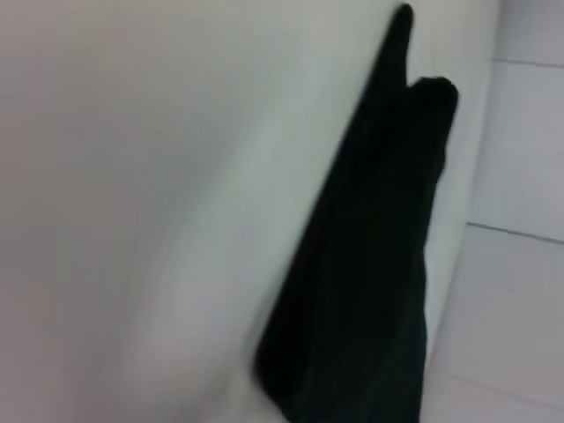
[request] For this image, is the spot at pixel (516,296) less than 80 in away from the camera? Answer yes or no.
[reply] yes
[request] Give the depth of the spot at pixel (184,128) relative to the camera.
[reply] approx. 5.3 in
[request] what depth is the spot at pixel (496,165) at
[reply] approx. 45.6 in
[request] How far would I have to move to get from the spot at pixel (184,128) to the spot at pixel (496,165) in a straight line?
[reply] approx. 44.9 in
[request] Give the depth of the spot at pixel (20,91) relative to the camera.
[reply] approx. 3.5 in
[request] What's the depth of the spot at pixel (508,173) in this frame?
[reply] approx. 45.6 in
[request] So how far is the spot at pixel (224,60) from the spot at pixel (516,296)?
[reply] approx. 43.8 in
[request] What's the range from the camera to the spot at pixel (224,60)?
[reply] approx. 5.6 in
